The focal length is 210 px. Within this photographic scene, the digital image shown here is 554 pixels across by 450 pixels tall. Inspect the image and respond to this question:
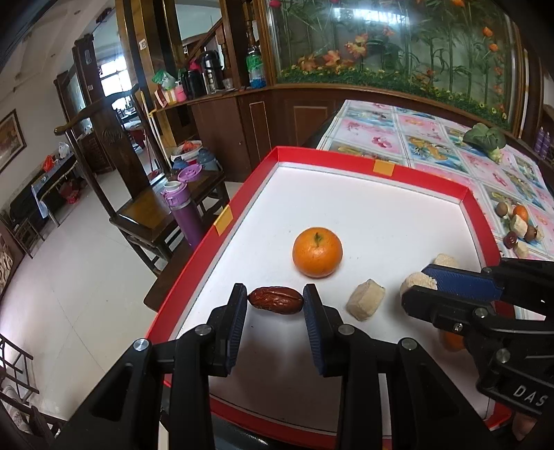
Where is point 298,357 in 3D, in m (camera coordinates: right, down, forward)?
(0.015, 0.076, 0.115)

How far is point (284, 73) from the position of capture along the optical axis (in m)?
1.13

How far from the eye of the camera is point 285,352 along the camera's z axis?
11.8 centimetres

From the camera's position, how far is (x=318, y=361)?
2.80 inches

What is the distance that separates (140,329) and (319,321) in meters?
1.18

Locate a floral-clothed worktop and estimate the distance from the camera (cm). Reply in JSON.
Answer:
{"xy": [432, 131], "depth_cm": 39.2}

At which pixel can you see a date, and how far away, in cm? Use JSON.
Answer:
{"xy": [275, 300], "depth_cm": 11.4}

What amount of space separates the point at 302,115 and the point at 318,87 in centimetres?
23.5

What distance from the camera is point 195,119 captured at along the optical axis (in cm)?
138.0

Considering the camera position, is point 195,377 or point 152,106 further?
point 152,106

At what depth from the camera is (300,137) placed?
54.41 inches

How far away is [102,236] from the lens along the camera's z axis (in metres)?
1.48

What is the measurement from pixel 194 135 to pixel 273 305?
2.10 m

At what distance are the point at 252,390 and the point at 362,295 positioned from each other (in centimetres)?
8.9

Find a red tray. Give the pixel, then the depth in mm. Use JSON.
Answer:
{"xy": [346, 165], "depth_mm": 238}

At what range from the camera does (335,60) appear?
938mm

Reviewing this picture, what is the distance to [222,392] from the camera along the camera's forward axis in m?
0.10

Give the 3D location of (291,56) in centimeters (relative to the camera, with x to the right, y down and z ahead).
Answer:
(10.6, -116.4, 104.2)

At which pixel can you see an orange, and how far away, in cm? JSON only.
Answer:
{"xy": [317, 251], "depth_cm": 13.4}

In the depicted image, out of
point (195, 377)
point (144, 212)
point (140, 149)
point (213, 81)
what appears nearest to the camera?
point (195, 377)

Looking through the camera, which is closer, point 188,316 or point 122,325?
point 188,316
